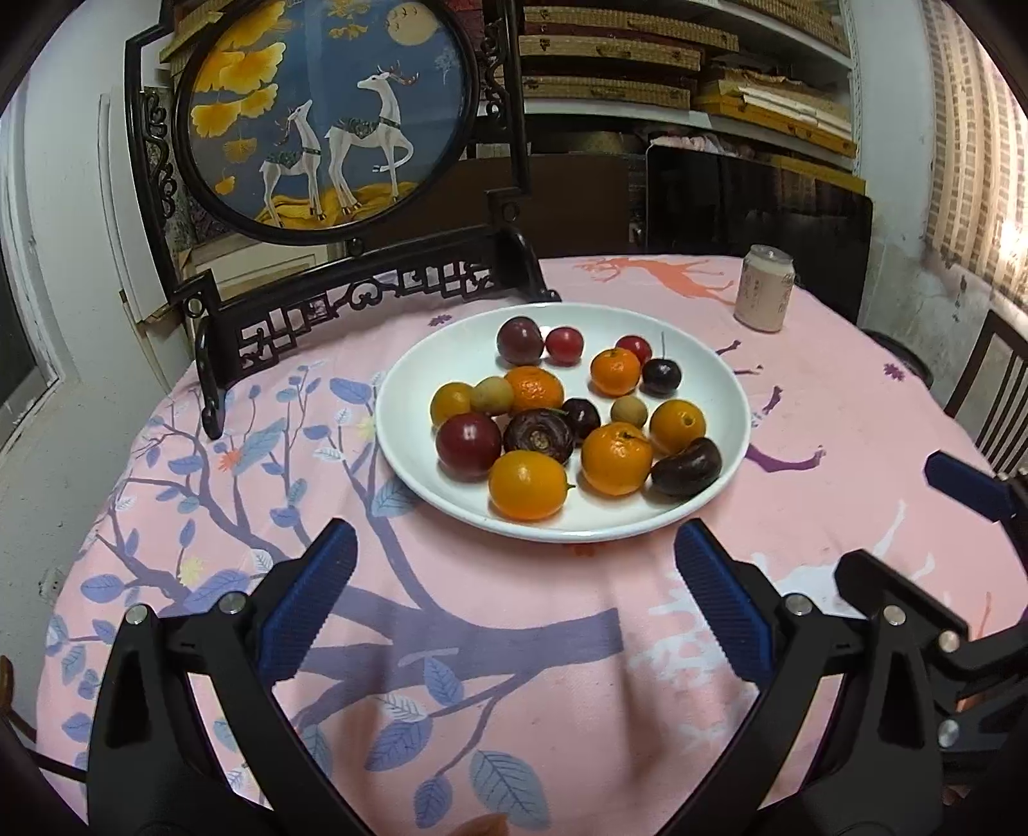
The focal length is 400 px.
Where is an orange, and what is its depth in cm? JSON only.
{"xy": [615, 451], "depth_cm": 20.1}
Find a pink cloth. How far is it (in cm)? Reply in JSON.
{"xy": [562, 689], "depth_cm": 14.0}
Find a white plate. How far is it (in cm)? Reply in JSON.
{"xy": [462, 352], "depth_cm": 33.3}
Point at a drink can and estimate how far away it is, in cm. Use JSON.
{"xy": [769, 274], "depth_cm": 34.4}
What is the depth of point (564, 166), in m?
0.949
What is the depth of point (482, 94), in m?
0.321
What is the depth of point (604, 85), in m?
0.806
